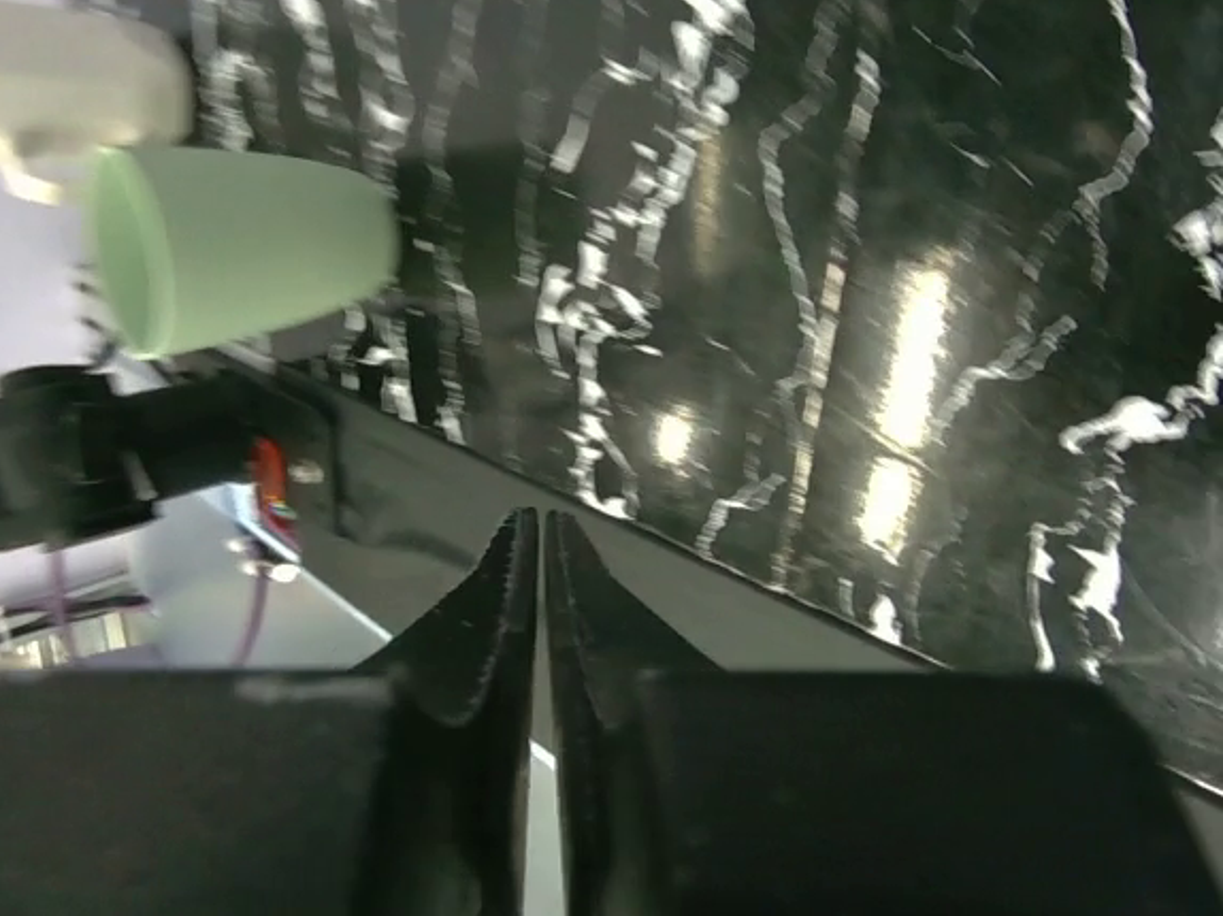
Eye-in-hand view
The mint-green cup less wide than 1 inch? Return a boolean.
Answer: false
Give me the range from the camera to the mint-green cup. (Unit: inches)
Answer: about 11.5 inches
Could you tell me how long the mint-green cup is in the real world in inches?
Answer: about 4.7 inches
